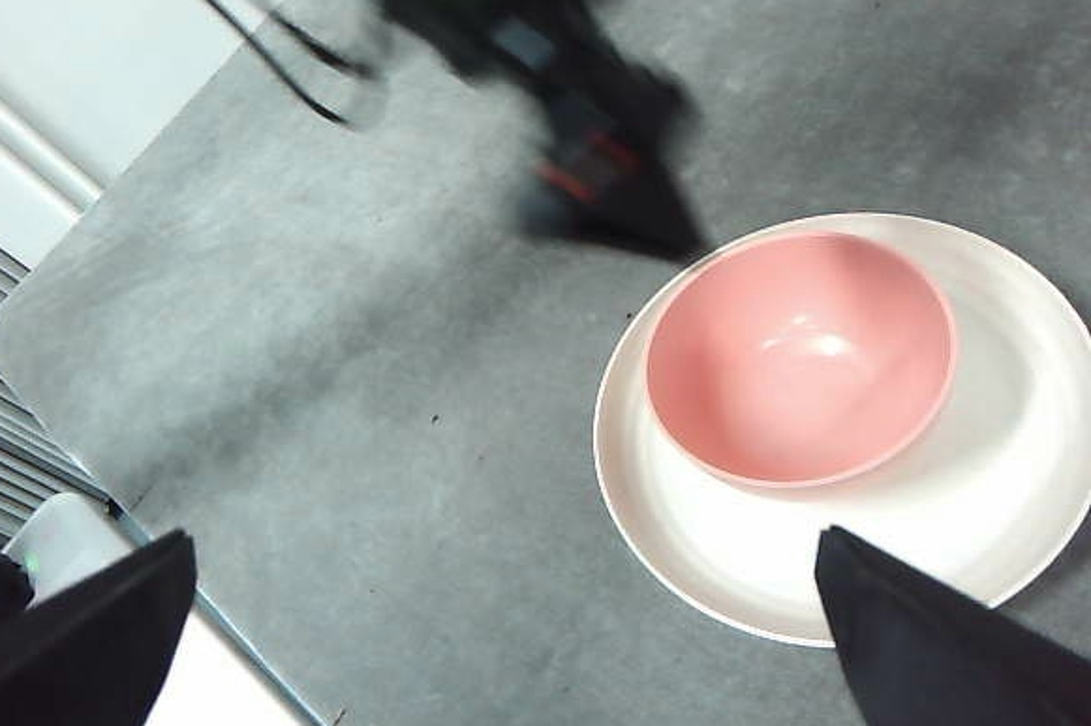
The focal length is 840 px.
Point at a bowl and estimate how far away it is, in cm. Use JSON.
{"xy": [800, 363], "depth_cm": 39.3}
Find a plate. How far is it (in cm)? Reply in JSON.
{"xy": [984, 499], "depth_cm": 32.9}
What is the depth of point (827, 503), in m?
0.35
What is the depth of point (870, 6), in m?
0.50
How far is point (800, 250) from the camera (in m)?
0.37
